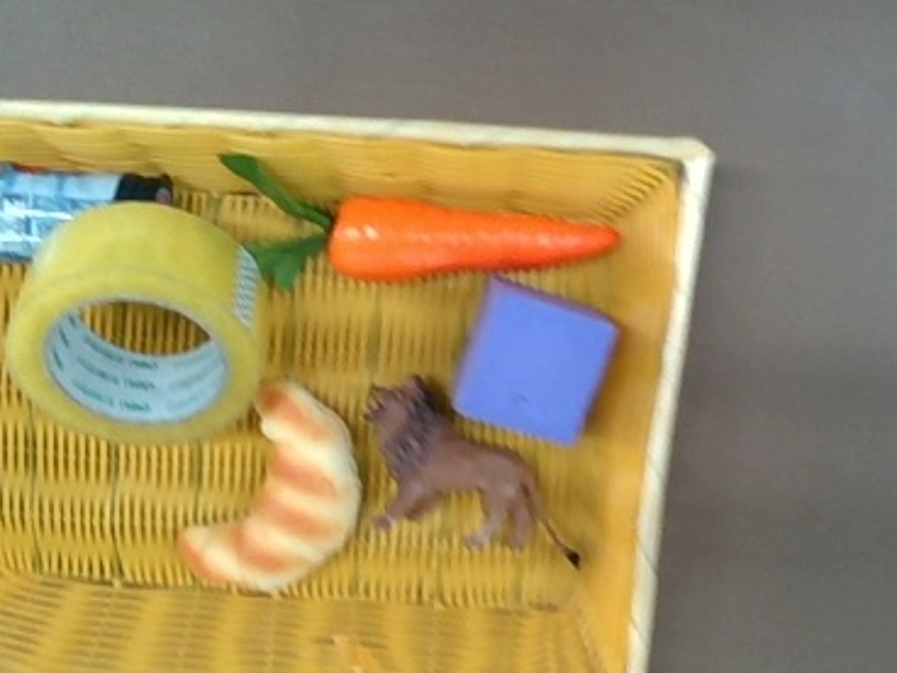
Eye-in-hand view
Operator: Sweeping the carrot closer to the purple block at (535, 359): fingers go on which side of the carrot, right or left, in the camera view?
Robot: left
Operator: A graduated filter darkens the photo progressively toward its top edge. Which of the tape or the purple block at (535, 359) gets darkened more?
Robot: the tape
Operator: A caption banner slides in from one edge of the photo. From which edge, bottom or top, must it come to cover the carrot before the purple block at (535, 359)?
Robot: top
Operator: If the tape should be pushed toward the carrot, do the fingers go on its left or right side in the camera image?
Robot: left
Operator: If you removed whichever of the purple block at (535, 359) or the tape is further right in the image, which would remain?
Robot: the tape
